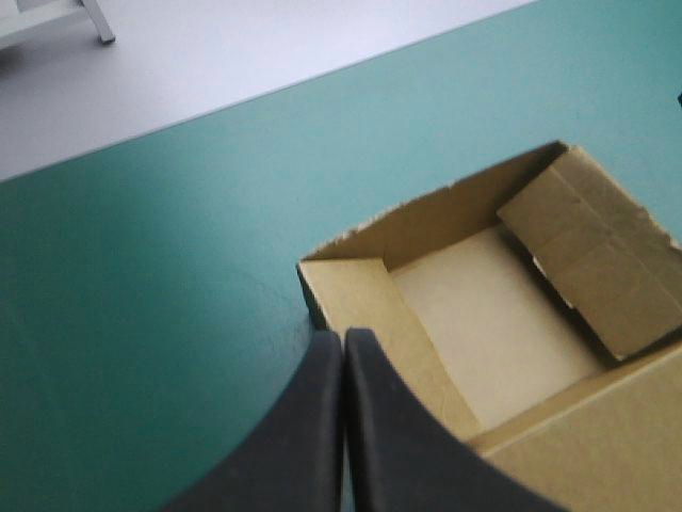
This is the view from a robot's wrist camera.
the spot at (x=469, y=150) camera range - 0.640 metres.
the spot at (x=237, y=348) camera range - 0.524 metres.
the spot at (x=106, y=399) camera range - 0.505 metres.
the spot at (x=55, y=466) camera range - 0.476 metres.
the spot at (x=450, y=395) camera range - 0.468 metres.
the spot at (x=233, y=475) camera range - 0.066 metres.
